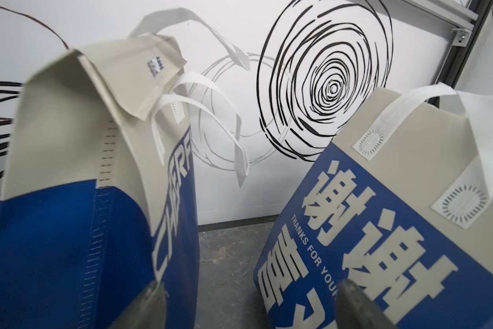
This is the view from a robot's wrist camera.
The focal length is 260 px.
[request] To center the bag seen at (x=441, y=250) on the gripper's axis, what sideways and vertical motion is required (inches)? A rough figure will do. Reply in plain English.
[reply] Aligning the claw with the bag seen at (x=441, y=250) in the gripper frame takes 5 in to the right and 2 in down.
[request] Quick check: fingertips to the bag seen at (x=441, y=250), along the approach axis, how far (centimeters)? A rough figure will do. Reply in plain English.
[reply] Depth-wise, along the approach, the bag seen at (x=441, y=250) lies in front of the fingers by 6 cm.
